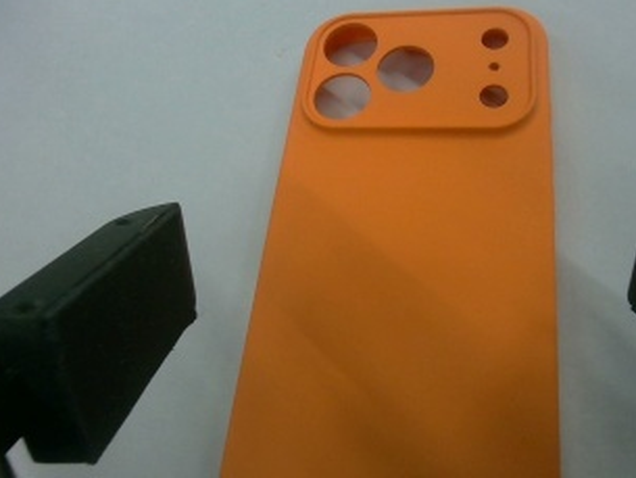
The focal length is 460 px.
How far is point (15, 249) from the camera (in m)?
0.15
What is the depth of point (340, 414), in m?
0.10
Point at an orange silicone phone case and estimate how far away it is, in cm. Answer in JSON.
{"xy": [399, 376], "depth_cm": 10.4}
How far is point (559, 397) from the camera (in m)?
0.11
